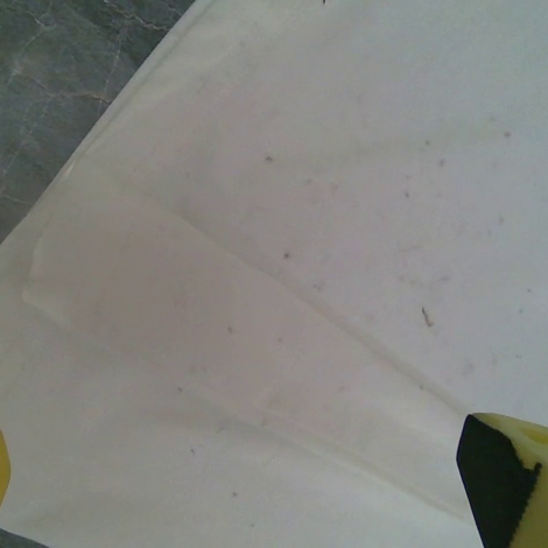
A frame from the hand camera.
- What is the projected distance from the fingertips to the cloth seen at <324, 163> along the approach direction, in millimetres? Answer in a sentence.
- In the pointing direction, the distance still to close between the jaws and the cloth seen at <324, 163> is 90 mm.
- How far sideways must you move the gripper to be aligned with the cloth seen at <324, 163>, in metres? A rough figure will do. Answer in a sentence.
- Seen from the wrist camera, the cloth seen at <324, 163> is offset from the fingertips by 0.03 m to the right.
